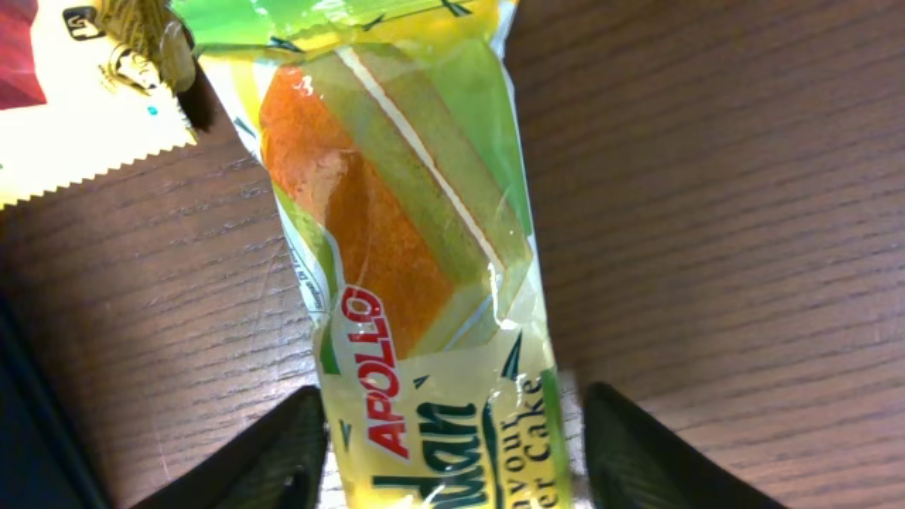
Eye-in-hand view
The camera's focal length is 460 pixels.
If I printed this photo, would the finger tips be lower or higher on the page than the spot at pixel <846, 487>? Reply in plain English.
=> The finger tips are higher in the photo.
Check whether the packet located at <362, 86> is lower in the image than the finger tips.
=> No.
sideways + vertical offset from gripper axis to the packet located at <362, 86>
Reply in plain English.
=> Needs 1.3 centimetres left and 6.5 centimetres up to point at the packet located at <362, 86>.
